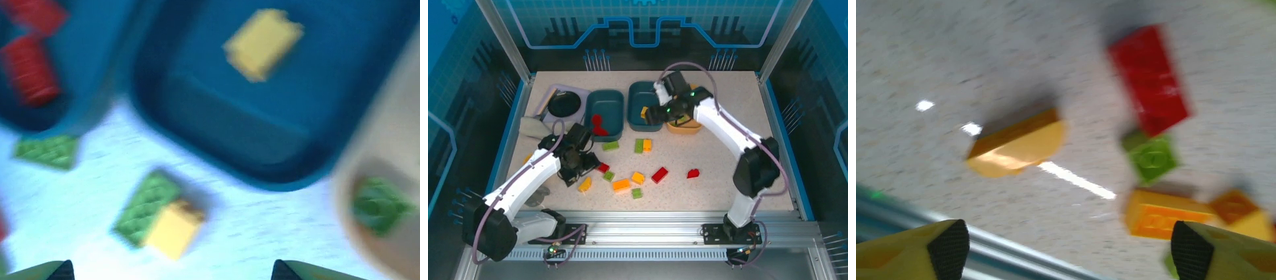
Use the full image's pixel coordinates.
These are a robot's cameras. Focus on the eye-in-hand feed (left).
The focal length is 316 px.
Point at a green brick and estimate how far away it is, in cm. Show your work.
Position in the image: (378, 203)
Edges: (362, 224), (393, 188)
Size in pixels = √((393 - 362)² + (224 - 188)²) = 48 px
Physical size ≈ 3.2 cm
Distance from the camera = focal length × physical size / size in pixels = 316 × 3.2 / 48 = 21.1 cm
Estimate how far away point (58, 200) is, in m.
0.30
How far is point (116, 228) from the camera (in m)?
0.28
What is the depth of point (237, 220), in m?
0.26
